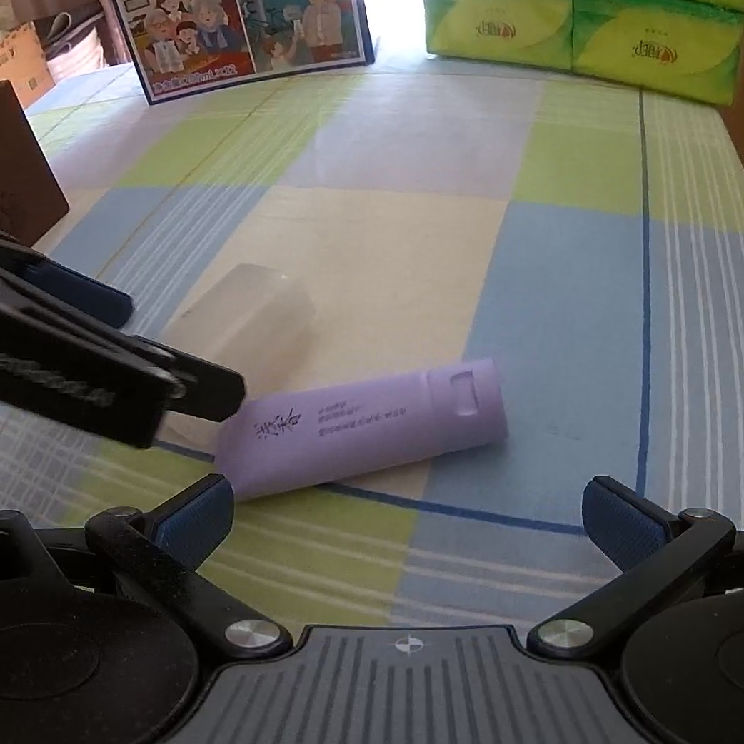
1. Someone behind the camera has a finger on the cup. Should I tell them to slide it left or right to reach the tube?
right
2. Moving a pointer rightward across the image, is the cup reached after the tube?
no
